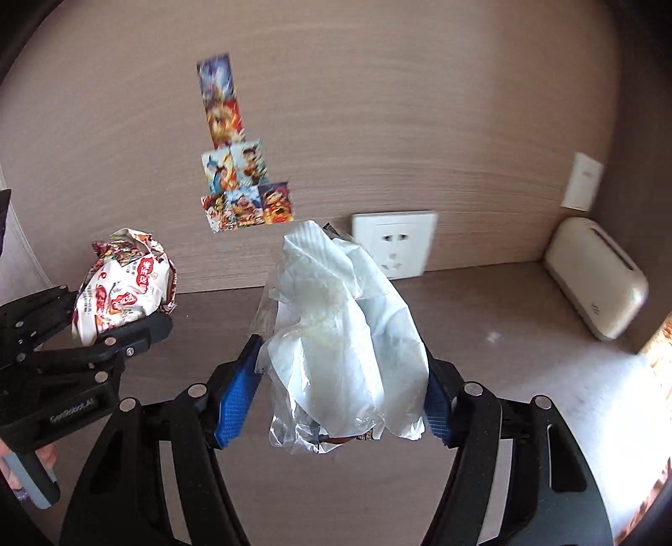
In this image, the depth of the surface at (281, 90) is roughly 16.2 cm.
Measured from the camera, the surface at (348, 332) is 8.5 cm away.
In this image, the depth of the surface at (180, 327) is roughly 24.7 cm.
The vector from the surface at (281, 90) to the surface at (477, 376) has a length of 29.8 cm.
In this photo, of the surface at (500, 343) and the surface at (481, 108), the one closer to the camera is the surface at (481, 108).
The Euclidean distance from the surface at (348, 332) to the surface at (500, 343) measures 22.4 cm.
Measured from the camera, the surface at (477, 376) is 20.0 cm away.
